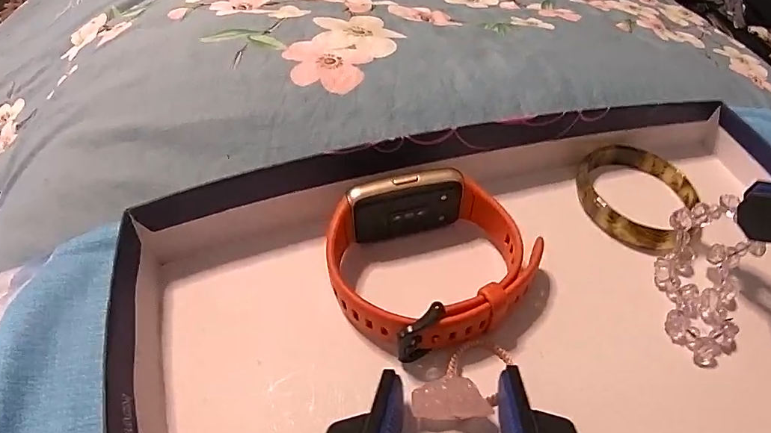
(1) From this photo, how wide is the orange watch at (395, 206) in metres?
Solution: 0.066 m
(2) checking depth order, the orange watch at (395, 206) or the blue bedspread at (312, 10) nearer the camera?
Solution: the orange watch
